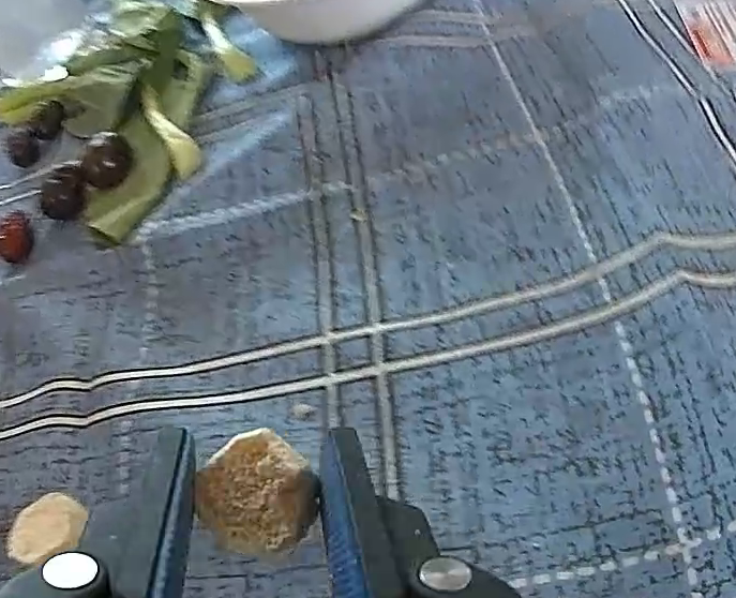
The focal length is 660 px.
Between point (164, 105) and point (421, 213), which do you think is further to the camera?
point (164, 105)

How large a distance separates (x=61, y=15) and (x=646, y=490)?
41.5 cm

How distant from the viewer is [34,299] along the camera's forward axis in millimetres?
257

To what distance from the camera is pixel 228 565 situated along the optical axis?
170 mm

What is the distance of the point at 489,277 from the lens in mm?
205

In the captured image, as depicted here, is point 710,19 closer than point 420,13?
Yes

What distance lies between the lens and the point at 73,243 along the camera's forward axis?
28.2cm

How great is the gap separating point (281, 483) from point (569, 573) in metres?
0.08

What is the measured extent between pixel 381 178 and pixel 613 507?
145 mm

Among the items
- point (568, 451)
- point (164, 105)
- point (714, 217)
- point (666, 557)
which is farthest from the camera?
point (164, 105)

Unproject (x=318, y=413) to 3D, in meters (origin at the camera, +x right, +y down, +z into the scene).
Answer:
(-0.014, 0.034, 0.193)

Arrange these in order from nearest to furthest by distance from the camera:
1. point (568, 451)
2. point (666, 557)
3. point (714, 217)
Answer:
point (666, 557) → point (568, 451) → point (714, 217)

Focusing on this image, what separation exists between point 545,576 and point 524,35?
22.3cm

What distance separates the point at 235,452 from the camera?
4.55 inches

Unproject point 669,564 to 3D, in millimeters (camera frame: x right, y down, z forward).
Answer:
(75, 63, 139)

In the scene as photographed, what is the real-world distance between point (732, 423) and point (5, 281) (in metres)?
0.29

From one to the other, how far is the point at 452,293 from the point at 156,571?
144mm

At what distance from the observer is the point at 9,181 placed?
0.34 meters

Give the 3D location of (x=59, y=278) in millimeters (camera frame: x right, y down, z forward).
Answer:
(-130, -9, 259)

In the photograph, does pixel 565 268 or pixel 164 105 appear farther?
pixel 164 105

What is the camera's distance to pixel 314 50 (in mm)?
312

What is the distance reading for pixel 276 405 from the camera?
197 mm

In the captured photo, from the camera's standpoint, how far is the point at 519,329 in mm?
191
